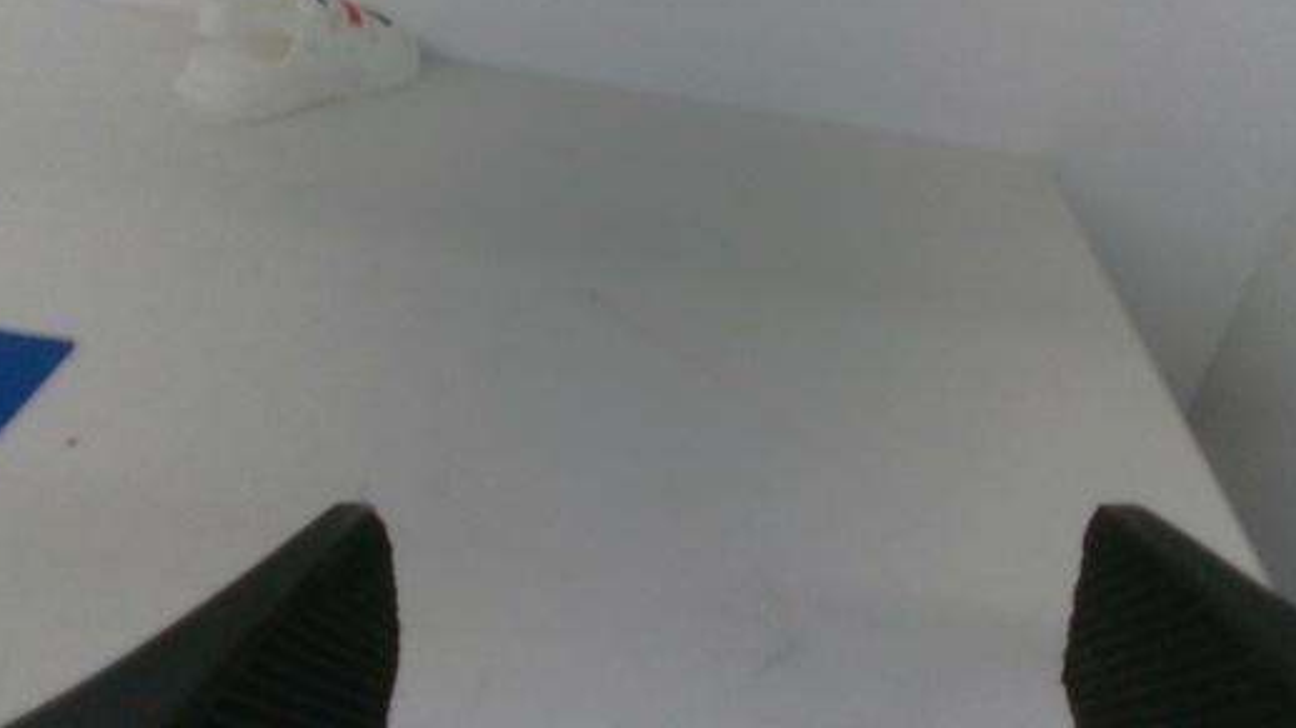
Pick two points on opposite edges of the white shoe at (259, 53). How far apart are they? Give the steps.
Actual size ~ 10.3 cm
Opposite edges: (182, 70), (390, 25)
Size in the image = sqrt((390 - 182)**2 + (70 - 25)**2) = 213 px
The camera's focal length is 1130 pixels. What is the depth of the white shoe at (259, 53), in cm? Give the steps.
Depth = focal length * actual size / size in the image = 1130 * 10.3 / 213 = 54.6 cm
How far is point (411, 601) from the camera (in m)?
0.298
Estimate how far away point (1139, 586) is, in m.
0.103
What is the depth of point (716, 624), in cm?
30.6
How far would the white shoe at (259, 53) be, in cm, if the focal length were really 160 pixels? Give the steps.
Depth = focal length * actual size / size in the image = 160 * 10.3 / 213 = 7.7 cm
